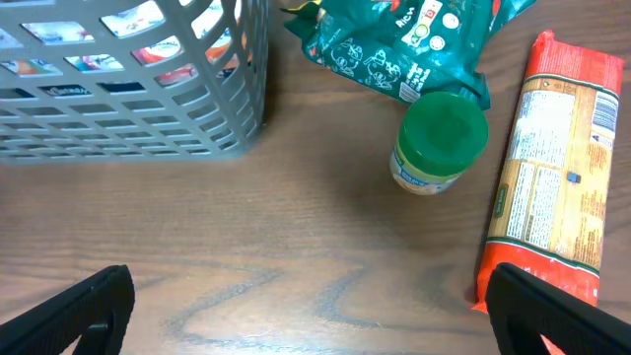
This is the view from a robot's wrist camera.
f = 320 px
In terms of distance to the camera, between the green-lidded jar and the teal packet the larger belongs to the teal packet.
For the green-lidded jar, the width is 60 mm.
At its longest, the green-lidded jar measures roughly 94 mm.
